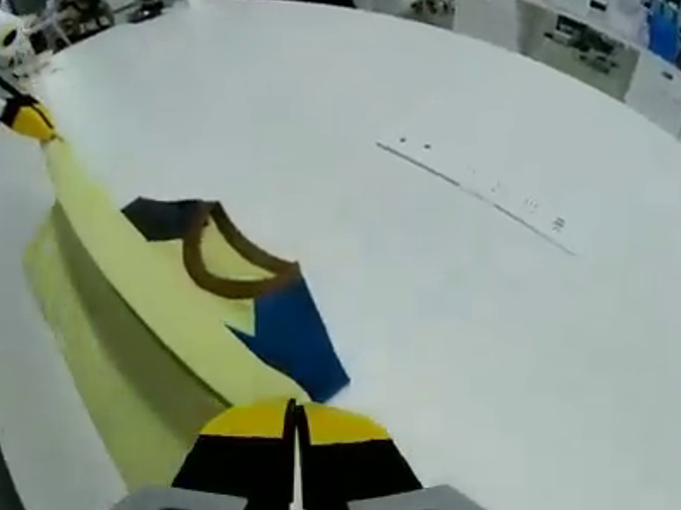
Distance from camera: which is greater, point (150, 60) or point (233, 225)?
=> point (150, 60)
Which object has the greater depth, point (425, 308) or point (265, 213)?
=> point (265, 213)
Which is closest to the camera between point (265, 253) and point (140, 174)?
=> point (265, 253)
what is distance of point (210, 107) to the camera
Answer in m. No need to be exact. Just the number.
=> 0.55
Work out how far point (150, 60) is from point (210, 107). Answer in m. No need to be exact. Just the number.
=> 0.43
